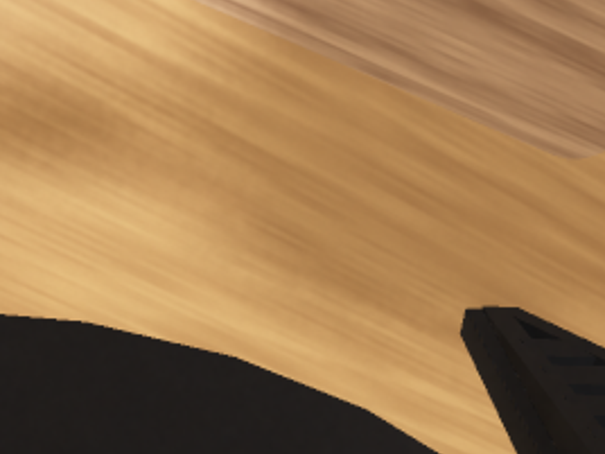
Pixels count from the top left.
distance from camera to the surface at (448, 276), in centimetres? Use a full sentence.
The camera sees the surface at (448, 276) at a depth of 20.2 cm.
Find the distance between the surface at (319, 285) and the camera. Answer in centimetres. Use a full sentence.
The estimated depth of the surface at (319, 285) from the camera is 19.8 cm.
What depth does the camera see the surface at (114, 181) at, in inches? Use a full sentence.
The surface at (114, 181) sits 6.9 in from the camera.
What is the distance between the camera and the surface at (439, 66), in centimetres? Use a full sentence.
Looking through the camera, the surface at (439, 66) is about 17.4 cm away.
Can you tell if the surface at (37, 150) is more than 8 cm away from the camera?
yep
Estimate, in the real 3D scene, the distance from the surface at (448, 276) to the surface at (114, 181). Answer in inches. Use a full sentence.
The vector from the surface at (448, 276) to the surface at (114, 181) has a length of 3.0 in.
